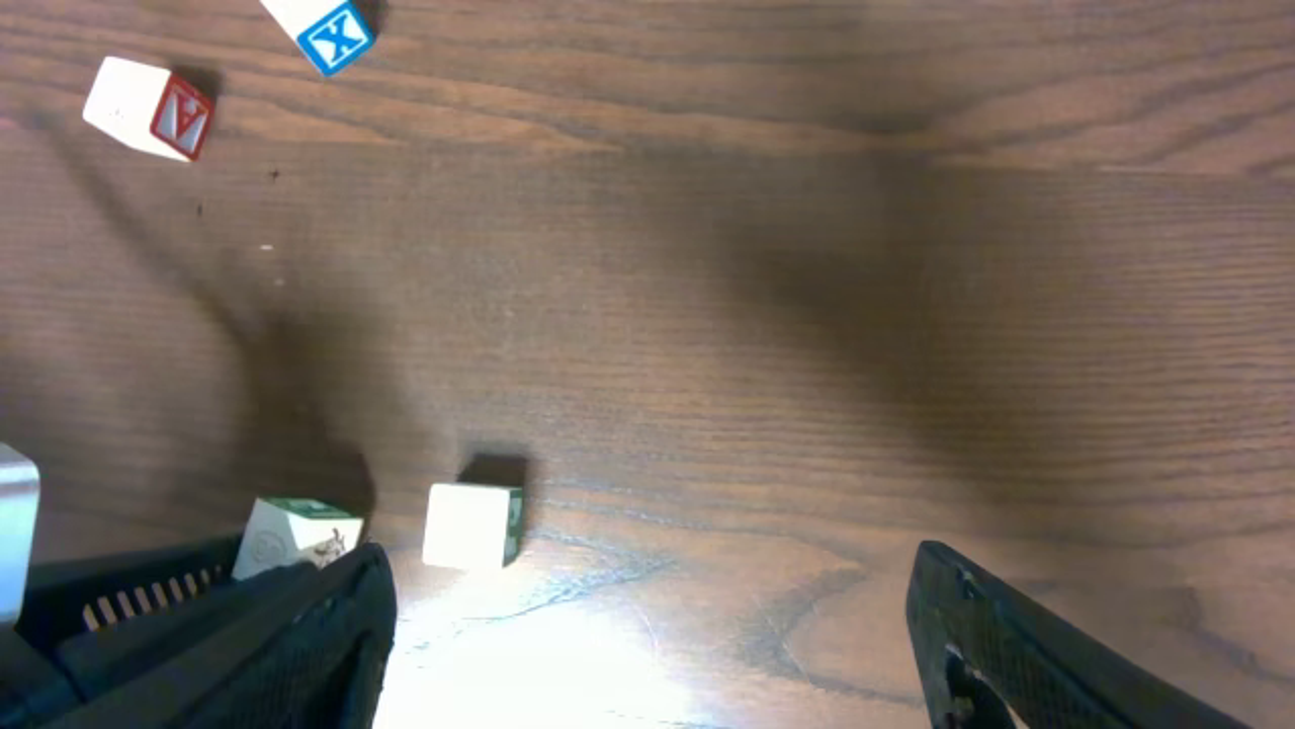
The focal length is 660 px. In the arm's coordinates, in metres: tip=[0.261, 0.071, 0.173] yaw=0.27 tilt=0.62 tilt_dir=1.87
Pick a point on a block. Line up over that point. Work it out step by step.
Block: pixel (146, 108)
Spot straight below the gripper: (652, 529)
Offset right in the image ≈ -0.215 m
Offset up in the image ≈ 0.175 m
Image right, in the arm's axes = (cos(yaw), sin(yaw)) = (cos(0.27), sin(0.27)) = (0.964, 0.267)
Image up, in the arm's axes = (-sin(yaw), cos(yaw)) = (-0.267, 0.964)
Move = offset right × image right + offset up × image up = -0.215 × (0.964, 0.267) + 0.175 × (-0.267, 0.964) = (-0.254, 0.111) m
Goal = tip + move = (0.261, 0.071) + (-0.254, 0.111) = (0.007, 0.182) m
Length of the move = √((-0.254)² + 0.111²) = 0.277 m
Lined up already (within 0.02 m)? 0.277 ≥ 0.02, so no
